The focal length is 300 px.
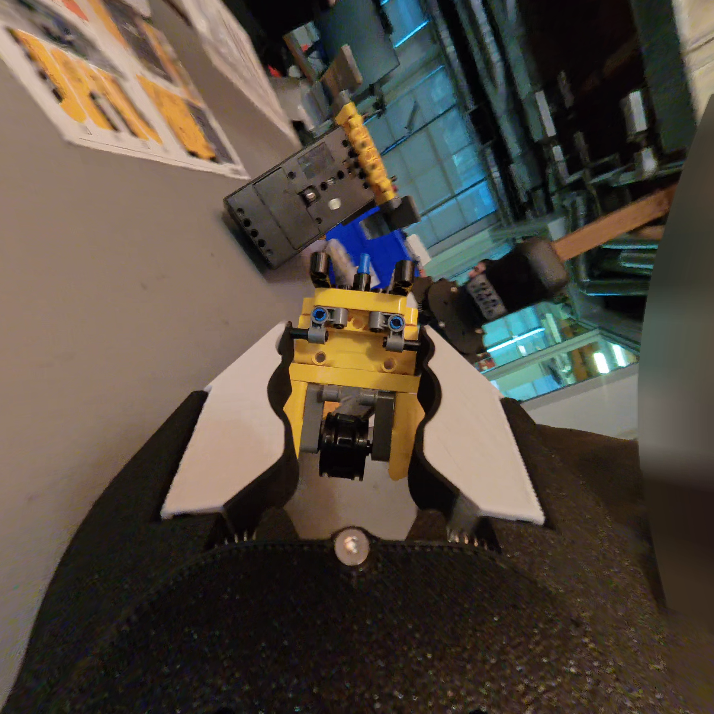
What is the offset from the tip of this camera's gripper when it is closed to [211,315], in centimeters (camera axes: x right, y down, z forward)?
(-8.3, -0.9, 1.8)

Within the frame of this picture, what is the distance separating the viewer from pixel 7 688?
64 mm

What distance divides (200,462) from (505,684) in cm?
6.7

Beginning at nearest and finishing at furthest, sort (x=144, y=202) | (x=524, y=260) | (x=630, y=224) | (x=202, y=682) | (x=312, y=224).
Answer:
(x=202, y=682)
(x=144, y=202)
(x=524, y=260)
(x=312, y=224)
(x=630, y=224)

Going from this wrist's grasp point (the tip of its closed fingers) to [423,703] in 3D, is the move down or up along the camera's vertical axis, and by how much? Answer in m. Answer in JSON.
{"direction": "down", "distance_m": 0.057}

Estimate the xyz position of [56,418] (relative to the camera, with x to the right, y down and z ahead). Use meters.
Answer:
(-0.091, 0.019, 0.091)

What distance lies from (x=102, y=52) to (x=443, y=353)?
26.9 cm

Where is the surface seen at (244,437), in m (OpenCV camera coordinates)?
(-0.029, 0.021, 0.077)

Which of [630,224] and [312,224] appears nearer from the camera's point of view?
[312,224]

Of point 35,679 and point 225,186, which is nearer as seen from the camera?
point 35,679

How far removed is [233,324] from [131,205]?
0.250ft

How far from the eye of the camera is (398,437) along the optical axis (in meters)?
0.13

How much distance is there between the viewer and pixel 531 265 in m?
0.21

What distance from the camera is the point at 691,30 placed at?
168.7 centimetres

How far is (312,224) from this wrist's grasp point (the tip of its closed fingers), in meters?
0.12

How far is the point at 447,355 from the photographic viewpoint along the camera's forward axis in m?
0.11

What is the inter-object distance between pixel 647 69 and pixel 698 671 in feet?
10.36

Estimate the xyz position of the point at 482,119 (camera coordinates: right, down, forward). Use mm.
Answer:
(2069, -3914, 4938)

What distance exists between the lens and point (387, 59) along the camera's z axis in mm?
4262

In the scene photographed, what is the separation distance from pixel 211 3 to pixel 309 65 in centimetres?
312.2

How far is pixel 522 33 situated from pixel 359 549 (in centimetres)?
530.9

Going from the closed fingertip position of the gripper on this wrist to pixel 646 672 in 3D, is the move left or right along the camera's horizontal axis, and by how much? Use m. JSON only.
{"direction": "right", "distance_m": 0.041}

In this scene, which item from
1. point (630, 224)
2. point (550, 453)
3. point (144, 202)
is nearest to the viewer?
point (550, 453)

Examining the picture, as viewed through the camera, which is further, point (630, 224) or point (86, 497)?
point (630, 224)

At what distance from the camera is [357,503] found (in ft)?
0.75

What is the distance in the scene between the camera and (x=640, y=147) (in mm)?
2346

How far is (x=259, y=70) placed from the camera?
56.5cm
